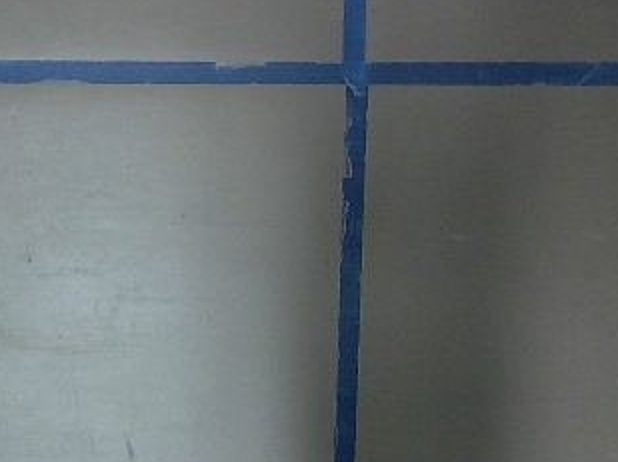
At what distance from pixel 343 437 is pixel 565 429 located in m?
0.107

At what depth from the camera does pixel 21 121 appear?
1.378 ft

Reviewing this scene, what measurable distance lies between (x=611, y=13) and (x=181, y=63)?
19.1 centimetres

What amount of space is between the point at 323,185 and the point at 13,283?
0.153m

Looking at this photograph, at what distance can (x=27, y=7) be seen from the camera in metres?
0.414

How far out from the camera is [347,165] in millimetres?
433

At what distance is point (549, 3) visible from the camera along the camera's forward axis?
1.408 ft

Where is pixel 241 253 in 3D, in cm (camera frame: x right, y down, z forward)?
(-3.2, 1.0, 43.4)

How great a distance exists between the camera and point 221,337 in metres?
0.439

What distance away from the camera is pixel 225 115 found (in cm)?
42.6

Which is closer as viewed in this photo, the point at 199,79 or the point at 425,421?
the point at 199,79

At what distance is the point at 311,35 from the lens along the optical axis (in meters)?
0.424

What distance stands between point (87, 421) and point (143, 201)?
0.112 m

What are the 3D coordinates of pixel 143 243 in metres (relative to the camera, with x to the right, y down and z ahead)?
(-0.078, 0.006, 0.431)

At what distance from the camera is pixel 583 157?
439mm

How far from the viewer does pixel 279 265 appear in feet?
1.432

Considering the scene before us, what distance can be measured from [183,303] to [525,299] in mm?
161

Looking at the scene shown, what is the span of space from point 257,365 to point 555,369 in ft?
0.466

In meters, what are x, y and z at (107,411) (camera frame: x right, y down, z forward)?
(-0.098, 0.088, 0.440)
